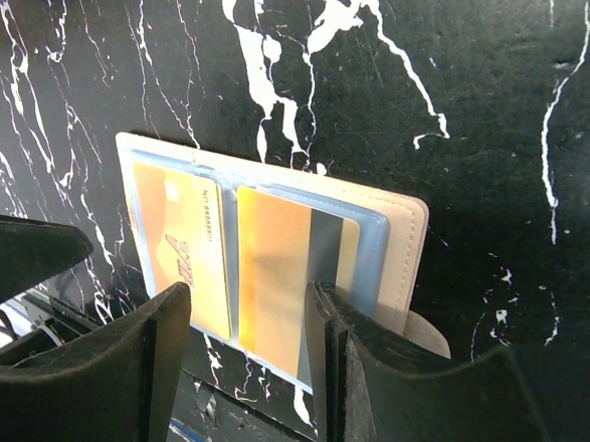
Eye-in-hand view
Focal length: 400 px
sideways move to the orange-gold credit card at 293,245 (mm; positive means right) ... +18
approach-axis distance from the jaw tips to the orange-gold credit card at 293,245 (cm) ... 1.3
